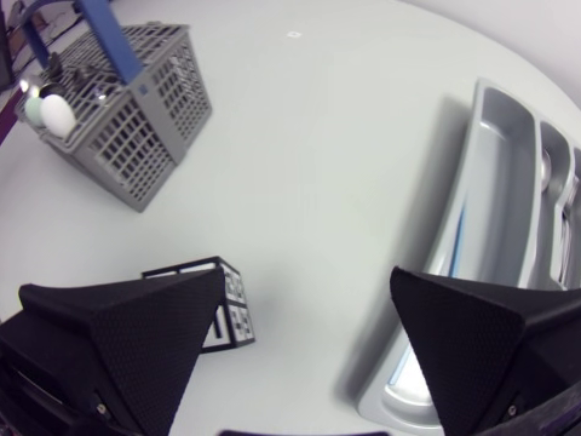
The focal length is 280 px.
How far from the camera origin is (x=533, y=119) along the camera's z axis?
8.19 inches

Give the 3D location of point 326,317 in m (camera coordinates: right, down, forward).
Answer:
(0.027, 0.080, 0.209)

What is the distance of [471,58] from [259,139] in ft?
1.262

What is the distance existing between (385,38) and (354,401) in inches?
18.55

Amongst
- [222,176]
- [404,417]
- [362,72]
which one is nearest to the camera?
[404,417]

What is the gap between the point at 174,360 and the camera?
6.5 centimetres

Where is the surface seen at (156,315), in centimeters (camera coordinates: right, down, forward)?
(-3.3, 2.4, 5.9)

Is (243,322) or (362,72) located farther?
(362,72)

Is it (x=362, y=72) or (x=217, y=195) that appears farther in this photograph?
(x=362, y=72)

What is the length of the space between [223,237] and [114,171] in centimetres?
11.3

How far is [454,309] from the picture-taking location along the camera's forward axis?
0.061 meters

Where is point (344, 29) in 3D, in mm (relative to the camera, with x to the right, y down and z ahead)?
(81, -299, 357)

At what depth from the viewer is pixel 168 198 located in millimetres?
258

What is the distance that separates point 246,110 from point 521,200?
311 mm

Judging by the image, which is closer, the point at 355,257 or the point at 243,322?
the point at 243,322

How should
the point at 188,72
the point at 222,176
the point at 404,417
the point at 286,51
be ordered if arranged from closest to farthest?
1. the point at 404,417
2. the point at 188,72
3. the point at 222,176
4. the point at 286,51

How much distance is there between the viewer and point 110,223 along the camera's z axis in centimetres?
25.2

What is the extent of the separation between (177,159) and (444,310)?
264 millimetres

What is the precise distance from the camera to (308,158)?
0.870 ft

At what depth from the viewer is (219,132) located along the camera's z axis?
284mm

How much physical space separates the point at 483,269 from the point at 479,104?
0.167 m

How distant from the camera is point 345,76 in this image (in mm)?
309

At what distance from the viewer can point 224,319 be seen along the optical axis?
0.157 m
